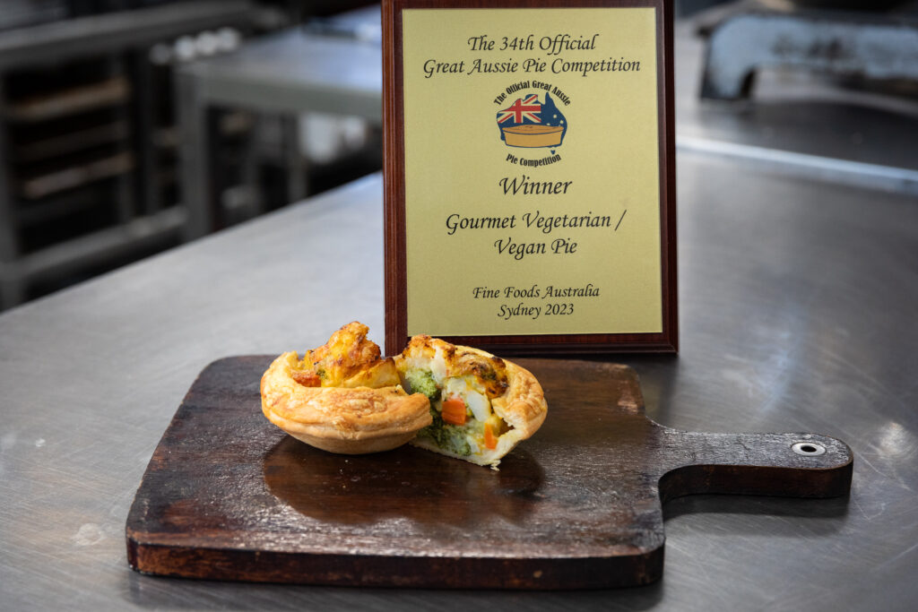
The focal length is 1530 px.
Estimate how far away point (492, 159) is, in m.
1.053
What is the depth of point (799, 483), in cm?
90.1
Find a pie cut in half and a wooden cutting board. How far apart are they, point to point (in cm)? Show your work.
Pie cut in half: at (402, 398), depth ~ 89.7 cm
Wooden cutting board: at (441, 499), depth ~ 86.2 cm
Gap across the image ~ 5.9 cm
Depth gap = 89.7 - 86.2 = 3.5 cm
Distance = sqrt(gap across the image**2 + depth gap**2) = sqrt(5.9**2 + 3.5**2) = 6.9 cm
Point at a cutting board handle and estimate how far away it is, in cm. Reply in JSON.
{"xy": [757, 465], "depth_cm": 89.8}
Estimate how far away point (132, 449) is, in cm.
94.8
